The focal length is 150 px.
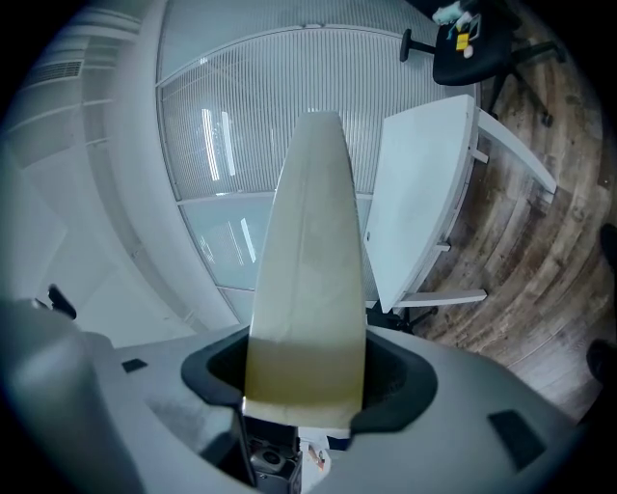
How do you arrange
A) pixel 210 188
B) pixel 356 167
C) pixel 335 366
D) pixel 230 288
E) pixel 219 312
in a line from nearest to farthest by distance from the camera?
1. pixel 335 366
2. pixel 356 167
3. pixel 210 188
4. pixel 230 288
5. pixel 219 312

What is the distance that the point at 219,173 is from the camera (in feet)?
2.87

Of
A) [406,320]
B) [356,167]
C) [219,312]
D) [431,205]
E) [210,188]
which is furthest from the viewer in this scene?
[219,312]

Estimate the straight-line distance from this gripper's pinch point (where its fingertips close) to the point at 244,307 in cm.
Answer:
211.2

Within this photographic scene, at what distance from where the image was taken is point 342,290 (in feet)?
0.28

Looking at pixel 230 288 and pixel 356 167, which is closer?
pixel 356 167

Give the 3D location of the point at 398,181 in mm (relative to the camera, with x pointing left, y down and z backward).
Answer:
(-369, -274, -521)

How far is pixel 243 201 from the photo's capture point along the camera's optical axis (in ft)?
3.23

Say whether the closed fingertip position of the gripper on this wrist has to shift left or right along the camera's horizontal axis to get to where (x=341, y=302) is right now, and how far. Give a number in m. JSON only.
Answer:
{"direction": "right", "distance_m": 0.026}

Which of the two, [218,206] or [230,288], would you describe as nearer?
[218,206]

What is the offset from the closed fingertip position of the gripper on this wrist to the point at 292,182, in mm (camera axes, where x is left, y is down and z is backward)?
(7, -106, -7)

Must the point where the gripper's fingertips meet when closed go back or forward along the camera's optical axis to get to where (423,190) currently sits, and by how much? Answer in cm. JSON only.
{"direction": "forward", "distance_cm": 25.8}

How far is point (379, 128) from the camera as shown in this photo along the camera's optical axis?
637 mm

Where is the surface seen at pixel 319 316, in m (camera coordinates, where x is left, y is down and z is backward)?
(-0.006, 0.040, -0.079)

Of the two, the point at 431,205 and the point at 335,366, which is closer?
the point at 335,366

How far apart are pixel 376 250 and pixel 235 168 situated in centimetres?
103.4

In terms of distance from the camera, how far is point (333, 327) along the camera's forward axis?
76 mm

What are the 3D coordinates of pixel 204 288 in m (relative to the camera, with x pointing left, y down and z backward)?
(1.428, 0.559, -1.700)

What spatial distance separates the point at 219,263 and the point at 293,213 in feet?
5.29

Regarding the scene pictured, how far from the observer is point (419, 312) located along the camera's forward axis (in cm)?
120.8

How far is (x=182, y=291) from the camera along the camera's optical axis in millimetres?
1865

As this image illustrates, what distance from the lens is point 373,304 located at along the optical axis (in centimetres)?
149.0

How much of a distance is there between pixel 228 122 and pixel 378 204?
1046mm

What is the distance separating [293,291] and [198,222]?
146.7 centimetres

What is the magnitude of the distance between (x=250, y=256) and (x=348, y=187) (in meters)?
1.31

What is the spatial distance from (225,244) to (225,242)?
25 mm

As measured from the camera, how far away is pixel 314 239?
0.10m
